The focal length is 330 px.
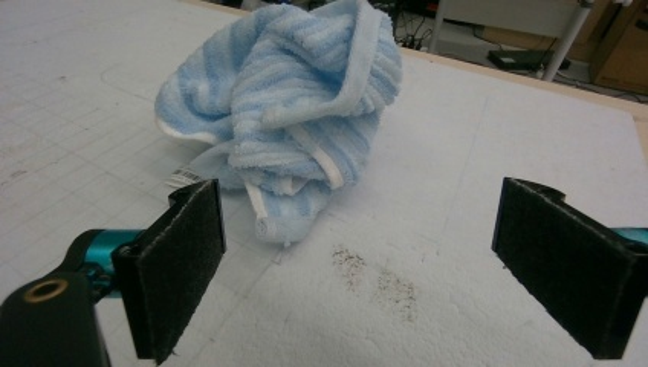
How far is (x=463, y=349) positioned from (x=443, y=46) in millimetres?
2332

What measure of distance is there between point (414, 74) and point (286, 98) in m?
0.225

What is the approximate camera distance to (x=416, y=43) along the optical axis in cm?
205.8

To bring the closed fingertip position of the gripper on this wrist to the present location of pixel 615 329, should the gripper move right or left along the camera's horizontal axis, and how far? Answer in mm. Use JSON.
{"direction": "right", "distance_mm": 47}

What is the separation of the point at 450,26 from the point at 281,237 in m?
2.746

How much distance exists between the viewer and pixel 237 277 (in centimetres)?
16.9

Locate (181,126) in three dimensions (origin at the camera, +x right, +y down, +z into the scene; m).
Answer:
(-0.086, -0.034, 0.200)

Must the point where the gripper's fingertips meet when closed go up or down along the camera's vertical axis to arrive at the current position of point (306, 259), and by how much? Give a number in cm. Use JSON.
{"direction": "down", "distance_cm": 3.4}

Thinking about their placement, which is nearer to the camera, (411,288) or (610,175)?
(411,288)

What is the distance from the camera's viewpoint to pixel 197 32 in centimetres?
41.5

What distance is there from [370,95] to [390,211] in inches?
2.99

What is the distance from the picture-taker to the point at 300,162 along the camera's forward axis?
6.63 inches

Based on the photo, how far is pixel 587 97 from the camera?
0.331 m

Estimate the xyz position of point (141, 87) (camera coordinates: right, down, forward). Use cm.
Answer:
(-17.0, -8.9, 30.8)

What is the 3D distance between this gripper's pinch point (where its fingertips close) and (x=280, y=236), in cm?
7.2

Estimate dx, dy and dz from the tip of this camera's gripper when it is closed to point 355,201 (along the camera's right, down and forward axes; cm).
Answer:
(1.1, 0.5, 9.9)

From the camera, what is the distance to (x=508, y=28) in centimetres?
159.5

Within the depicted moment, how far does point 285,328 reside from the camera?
0.151 meters

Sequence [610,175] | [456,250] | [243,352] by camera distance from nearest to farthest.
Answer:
[243,352] < [456,250] < [610,175]

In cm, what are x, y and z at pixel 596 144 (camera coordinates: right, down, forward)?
(22.3, -3.1, 26.9)

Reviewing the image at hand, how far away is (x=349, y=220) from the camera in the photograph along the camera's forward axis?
199 mm

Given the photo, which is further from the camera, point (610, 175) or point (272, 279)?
point (610, 175)

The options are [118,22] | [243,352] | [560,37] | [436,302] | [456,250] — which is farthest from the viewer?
[560,37]

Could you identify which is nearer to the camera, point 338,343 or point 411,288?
point 338,343

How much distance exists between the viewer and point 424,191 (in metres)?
0.220

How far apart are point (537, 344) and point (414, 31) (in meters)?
2.382

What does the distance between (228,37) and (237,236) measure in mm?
123
